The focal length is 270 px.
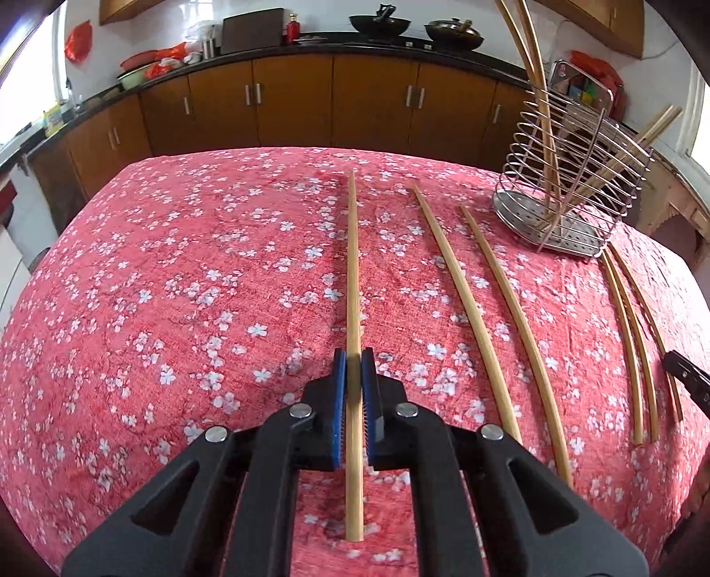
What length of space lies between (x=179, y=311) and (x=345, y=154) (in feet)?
0.77

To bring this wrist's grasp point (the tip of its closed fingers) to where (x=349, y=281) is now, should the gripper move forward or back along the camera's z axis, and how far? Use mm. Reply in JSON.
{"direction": "forward", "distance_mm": 30}

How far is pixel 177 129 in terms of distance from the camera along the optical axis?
110.1 centimetres

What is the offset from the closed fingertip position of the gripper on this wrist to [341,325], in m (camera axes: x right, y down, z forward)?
(-0.007, -0.015, 0.013)

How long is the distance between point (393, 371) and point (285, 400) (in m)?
0.05

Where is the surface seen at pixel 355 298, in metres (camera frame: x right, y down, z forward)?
(0.001, 0.006, 0.152)

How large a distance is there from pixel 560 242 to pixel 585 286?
0.156 ft

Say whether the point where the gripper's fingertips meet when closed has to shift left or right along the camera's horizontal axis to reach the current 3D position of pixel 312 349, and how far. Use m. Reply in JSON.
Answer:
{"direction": "left", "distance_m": 0.021}

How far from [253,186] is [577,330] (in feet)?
0.96

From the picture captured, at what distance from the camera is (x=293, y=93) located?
101.0 centimetres

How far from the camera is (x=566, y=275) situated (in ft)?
0.60

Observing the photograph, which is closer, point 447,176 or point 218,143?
point 447,176

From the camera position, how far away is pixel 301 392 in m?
0.12

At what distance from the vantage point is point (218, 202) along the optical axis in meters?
0.21

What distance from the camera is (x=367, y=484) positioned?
9.3cm

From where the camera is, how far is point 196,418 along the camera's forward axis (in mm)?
104

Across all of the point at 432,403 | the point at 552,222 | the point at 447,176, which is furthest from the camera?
the point at 447,176

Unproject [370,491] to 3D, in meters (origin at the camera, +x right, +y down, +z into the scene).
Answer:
(0.007, 0.085, 0.091)

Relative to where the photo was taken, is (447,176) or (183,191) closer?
(183,191)

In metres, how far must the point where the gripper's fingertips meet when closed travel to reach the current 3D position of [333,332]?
0.02

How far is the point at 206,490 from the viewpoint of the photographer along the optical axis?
0.04 metres

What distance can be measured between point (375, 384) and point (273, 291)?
0.09 metres

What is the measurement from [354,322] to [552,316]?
13.9 centimetres

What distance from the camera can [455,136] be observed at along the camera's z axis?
1128 mm

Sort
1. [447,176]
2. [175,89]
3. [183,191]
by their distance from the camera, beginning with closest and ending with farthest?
1. [183,191]
2. [447,176]
3. [175,89]

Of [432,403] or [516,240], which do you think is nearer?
[432,403]

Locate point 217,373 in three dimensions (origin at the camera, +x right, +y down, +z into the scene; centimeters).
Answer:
(-6.8, 4.2, 12.0)
